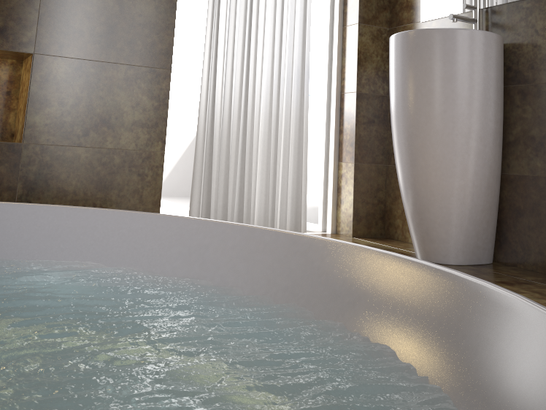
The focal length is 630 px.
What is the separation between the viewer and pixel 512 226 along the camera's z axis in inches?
105

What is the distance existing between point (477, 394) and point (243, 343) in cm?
36

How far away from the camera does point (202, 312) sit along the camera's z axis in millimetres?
1241

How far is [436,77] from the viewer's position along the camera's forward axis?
95.8 inches

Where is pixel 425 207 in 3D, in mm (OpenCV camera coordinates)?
(589, 1, 2556)

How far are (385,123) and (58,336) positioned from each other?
99.2 inches

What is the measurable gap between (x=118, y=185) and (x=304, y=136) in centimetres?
92

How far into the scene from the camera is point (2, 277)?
1.36 m

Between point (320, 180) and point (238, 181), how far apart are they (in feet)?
2.19

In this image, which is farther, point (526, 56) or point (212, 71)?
point (212, 71)

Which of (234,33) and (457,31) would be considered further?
(234,33)

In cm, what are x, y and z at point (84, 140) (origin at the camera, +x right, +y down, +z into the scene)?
(-77, -25, 256)

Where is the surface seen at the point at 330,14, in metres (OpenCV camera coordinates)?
(0.32, -1.01, 3.32)

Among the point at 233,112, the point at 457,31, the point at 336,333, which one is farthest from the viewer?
the point at 233,112

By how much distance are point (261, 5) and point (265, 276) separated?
1.79 meters

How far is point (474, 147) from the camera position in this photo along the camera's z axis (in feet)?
8.10

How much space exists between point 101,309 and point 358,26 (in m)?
2.37

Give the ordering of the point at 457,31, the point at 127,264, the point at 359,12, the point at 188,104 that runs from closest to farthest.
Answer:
the point at 127,264
the point at 457,31
the point at 359,12
the point at 188,104

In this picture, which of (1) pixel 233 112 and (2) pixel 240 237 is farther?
(1) pixel 233 112

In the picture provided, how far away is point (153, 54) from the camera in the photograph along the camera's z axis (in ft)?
8.73

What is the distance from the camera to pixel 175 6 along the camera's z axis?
106 inches

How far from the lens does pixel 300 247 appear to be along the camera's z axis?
1.41 meters

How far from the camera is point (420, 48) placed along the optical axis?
246cm
